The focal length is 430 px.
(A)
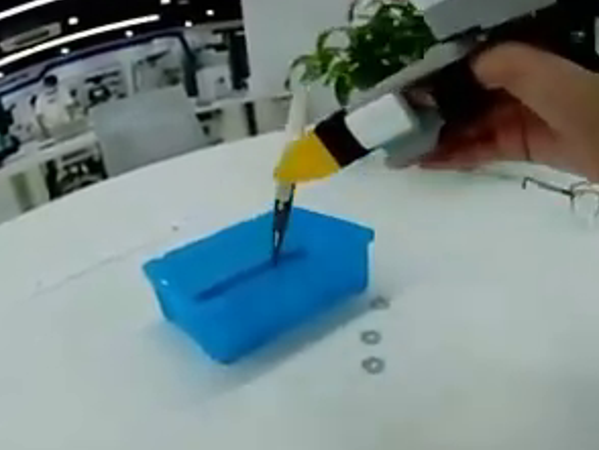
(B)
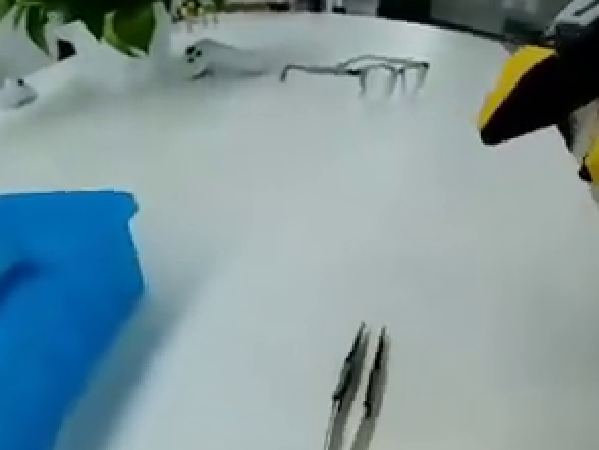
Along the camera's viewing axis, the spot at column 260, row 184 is 0.307 m out.
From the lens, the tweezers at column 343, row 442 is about 0.145 m away.
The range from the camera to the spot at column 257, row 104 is 0.462 m.
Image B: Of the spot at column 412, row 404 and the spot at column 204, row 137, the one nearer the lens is the spot at column 412, row 404.
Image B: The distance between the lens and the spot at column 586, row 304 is 0.215 m.
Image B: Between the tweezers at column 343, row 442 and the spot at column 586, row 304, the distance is 0.176 m.
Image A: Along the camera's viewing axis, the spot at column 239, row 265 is 0.408 m out.
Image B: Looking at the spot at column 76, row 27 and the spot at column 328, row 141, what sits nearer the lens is the spot at column 328, row 141.
